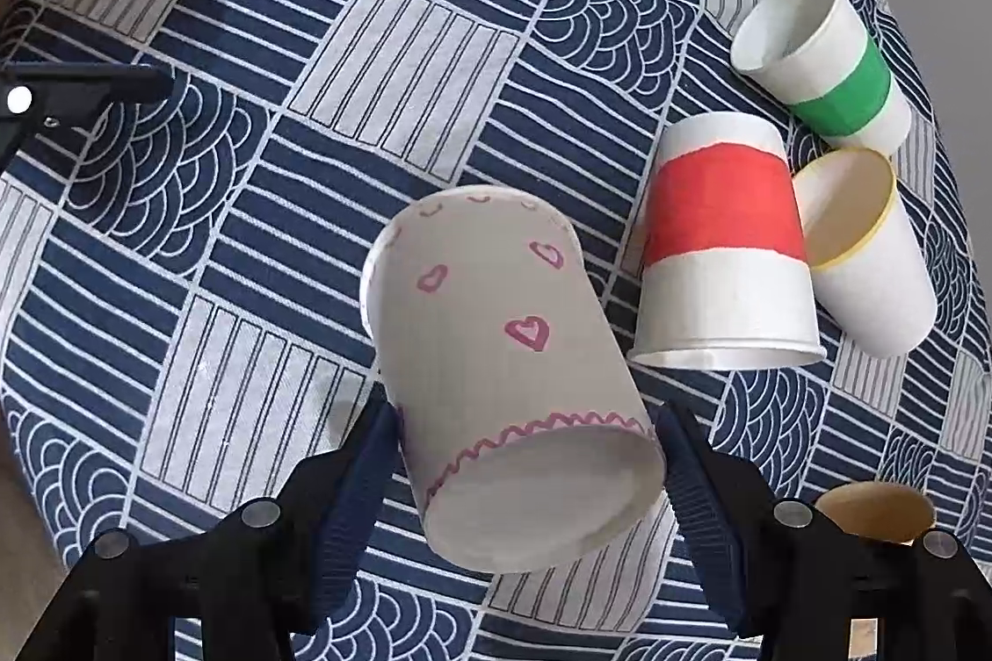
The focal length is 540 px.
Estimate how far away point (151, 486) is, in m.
0.16
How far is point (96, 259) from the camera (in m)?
0.16
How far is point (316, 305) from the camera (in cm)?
18.4
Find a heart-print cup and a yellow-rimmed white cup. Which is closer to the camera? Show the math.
Heart-print cup: at (532, 456), depth ≈ 9.5 cm
Yellow-rimmed white cup: at (870, 274), depth ≈ 19.1 cm
Comparison: 9.5 < 19.1
Answer: heart-print cup
